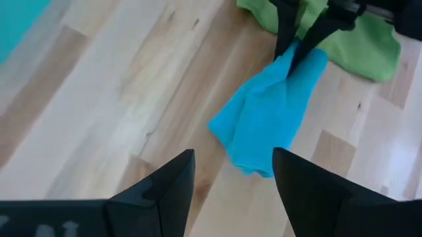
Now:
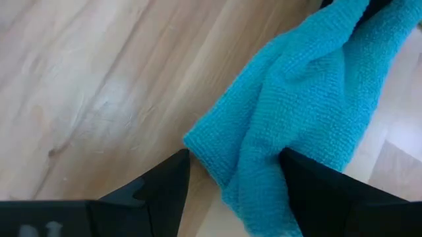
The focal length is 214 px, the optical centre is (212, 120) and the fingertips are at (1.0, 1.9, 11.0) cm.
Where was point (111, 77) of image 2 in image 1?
[171, 103]
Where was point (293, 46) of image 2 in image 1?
[259, 80]
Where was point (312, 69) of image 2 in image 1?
[269, 91]
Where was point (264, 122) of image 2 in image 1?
[246, 116]
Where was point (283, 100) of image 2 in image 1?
[255, 106]
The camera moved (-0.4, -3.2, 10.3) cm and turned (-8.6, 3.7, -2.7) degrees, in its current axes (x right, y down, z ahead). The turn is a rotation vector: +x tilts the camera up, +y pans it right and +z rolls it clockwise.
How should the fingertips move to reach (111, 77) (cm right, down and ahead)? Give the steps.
Match in image 1: (171, 103)
Lens distortion: small
With the camera's turn undone = (171, 103) rotated by (8.6, -3.7, 2.7) degrees = (157, 67)
Disparity in x = 157 − 111 = 46 px
Pixels from centre = 157 − 212 = -55 px
Depth = (focal length × move right − pixels from centre × move ahead) / disparity = (214 × (-0.4) − (-55) × 10.3) / 46 = (-85.6 − (-566.5)) / 46 = 480.9 / 46 = 10.5 cm
Right of the camera = (x − centre x) × depth / focal length = (111 − 212) × 10.5 / 214 = -5.0 cm
Down from the camera = (y − centre y) × depth / focal length = (77 − 120) × 10.5 / 214 = -2.1 cm
From the fingertips = (right, down, depth) − fingertips = (-5.0, -2.1, 10.5) − (1.0, 1.9, 11.0) = (-6.0, -4.0, -0.5) cm
If I closed now, would that point be between the fingertips? no
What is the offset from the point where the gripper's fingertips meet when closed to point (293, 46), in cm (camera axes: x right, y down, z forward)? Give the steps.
Match in image 1: (259, 80)
Lens distortion: small
With the camera's turn undone = (259, 80) rotated by (8.6, -3.7, 2.7) degrees = (249, 48)
Disparity in x = 249 − 293 = -44 px
Pixels from centre = 249 − 212 = 37 px
Depth = (focal length × move right − pixels from centre × move ahead) / disparity = (214 × (-0.4) − 37 × 10.3) / (-44) = (-85.6 − 381.1) / (-44) = -466.7 / (-44) = 10.6 cm
Right of the camera = (x − centre x) × depth / focal length = (293 − 212) × 10.6 / 214 = 4.0 cm
Down from the camera = (y − centre y) × depth / focal length = (46 − 120) × 10.6 / 214 = -3.7 cm
From the fingertips = (right, down, depth) − fingertips = (4.0, -3.7, 10.6) − (1.0, 1.9, 11.0) = (3.0, -5.6, -0.4) cm
If I closed now, would that point be between the fingertips? no
